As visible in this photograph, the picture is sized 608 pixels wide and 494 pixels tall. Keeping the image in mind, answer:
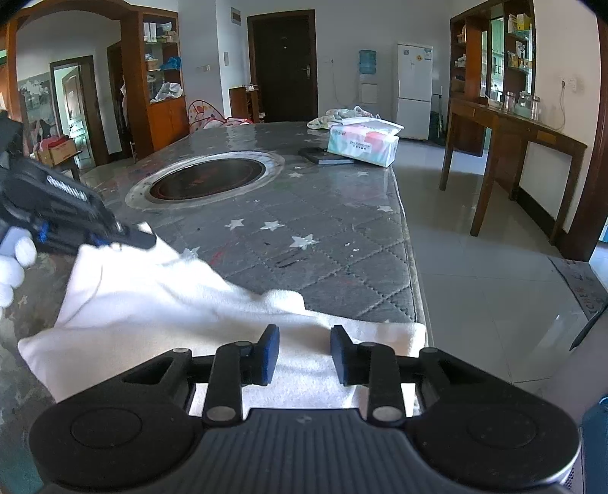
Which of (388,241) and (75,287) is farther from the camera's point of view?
(388,241)

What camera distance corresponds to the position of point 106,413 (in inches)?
1.80

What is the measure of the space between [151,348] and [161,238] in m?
0.204

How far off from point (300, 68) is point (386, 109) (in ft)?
4.876

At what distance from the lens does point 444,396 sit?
5.7cm

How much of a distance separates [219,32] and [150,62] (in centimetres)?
100.8

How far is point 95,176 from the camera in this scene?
323.6cm

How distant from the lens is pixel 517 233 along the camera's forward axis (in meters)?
1.593

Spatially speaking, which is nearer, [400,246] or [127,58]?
[400,246]

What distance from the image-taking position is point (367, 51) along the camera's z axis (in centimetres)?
321.4

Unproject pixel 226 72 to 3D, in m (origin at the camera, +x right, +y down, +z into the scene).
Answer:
(-1.074, -2.626, 3.154)

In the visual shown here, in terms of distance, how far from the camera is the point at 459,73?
9.642ft

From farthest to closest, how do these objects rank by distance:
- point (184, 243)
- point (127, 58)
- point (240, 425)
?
point (127, 58)
point (184, 243)
point (240, 425)

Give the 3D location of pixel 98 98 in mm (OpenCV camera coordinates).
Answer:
(-3425, -2731, 3145)

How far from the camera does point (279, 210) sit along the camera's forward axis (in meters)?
0.366

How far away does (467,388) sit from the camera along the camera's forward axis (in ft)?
0.191

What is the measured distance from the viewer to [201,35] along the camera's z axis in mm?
2664

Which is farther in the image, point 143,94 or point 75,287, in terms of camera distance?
point 143,94

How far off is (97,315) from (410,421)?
8.59 inches

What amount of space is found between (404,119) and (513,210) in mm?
2224

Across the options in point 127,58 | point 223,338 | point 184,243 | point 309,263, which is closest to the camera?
point 223,338

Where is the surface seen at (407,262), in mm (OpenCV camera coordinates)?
(102, 0, 266)

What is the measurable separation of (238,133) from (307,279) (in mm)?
774
